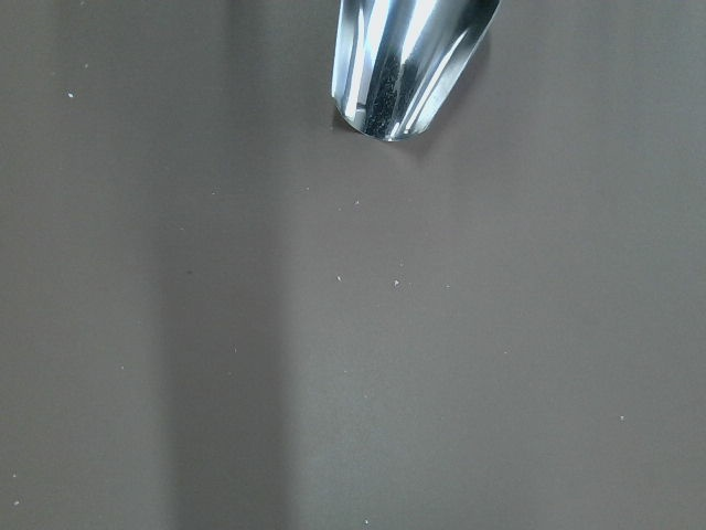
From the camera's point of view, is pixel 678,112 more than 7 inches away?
yes
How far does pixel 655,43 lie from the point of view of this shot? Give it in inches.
13.6 inches
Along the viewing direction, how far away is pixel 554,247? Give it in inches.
14.1 inches
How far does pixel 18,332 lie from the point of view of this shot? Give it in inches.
14.4 inches
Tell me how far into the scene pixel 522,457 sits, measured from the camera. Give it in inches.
14.6 inches
